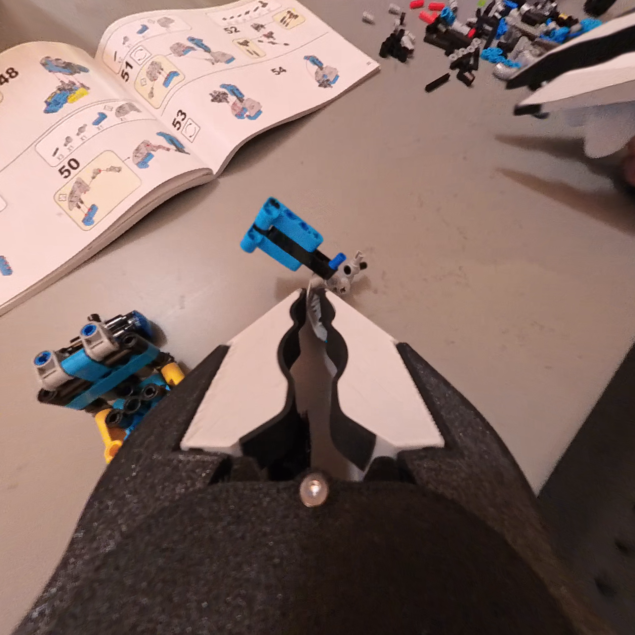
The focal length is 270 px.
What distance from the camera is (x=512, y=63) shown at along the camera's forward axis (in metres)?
0.257

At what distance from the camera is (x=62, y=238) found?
14.7 cm

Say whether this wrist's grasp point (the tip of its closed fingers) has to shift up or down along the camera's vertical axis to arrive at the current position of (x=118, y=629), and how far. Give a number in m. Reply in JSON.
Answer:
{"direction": "down", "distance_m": 0.057}

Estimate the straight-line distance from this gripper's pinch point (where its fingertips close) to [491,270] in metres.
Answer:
0.131

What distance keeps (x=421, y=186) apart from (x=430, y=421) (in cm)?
19.1

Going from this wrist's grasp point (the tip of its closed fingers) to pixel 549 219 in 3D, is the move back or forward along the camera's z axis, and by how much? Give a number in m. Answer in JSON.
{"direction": "forward", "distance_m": 0.058}

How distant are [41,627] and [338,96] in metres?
0.292

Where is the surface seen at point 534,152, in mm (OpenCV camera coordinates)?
(188, -143, 230)

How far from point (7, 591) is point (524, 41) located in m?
0.528

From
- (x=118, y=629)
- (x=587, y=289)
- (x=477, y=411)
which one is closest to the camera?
(x=118, y=629)

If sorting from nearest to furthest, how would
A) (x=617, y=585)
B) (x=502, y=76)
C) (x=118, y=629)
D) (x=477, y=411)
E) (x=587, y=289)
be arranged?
(x=118, y=629) → (x=477, y=411) → (x=617, y=585) → (x=587, y=289) → (x=502, y=76)

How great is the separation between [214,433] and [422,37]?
37.2 centimetres

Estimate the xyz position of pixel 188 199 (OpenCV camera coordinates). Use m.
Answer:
(-0.084, -0.076, 0.173)

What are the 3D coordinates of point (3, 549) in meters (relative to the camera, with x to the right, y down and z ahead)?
(-0.134, 0.099, 0.114)

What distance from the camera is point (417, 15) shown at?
0.263 metres

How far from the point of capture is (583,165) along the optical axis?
234 millimetres

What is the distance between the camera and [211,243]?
0.546ft

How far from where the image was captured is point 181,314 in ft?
0.498

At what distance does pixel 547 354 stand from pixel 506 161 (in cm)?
16.1

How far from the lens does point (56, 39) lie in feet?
0.633

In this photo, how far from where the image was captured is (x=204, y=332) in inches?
5.94

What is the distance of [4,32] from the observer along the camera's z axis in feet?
0.616

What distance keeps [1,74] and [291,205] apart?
18.2 centimetres

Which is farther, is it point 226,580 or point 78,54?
point 78,54

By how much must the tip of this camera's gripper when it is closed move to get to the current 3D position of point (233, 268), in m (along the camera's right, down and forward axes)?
(-0.051, -0.016, 0.011)

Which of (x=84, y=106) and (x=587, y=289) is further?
(x=587, y=289)

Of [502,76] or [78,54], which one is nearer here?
[78,54]
